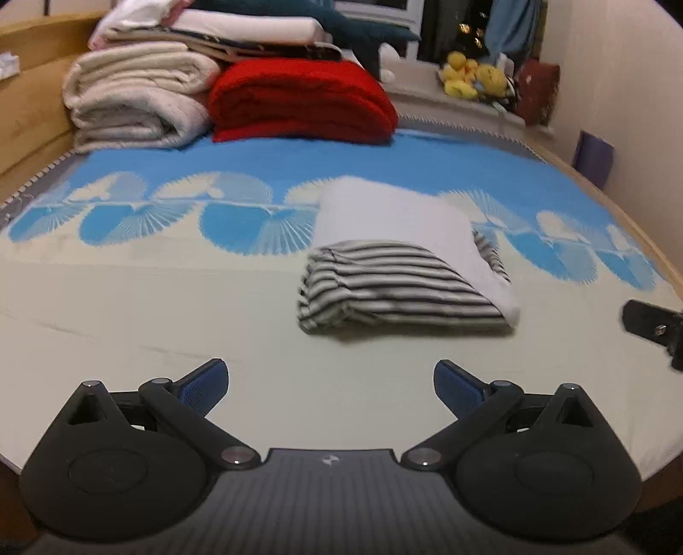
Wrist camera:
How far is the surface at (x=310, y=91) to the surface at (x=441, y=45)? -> 168.9 centimeters
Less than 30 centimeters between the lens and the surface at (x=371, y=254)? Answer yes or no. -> no
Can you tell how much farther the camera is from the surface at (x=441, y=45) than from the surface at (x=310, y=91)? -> 89.2 centimeters
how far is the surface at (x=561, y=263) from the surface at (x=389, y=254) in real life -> 42.8 centimeters
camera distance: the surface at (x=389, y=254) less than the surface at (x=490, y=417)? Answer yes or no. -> no
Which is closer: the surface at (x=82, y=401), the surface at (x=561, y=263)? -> the surface at (x=82, y=401)
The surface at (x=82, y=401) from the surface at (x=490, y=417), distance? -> 11.8 centimeters
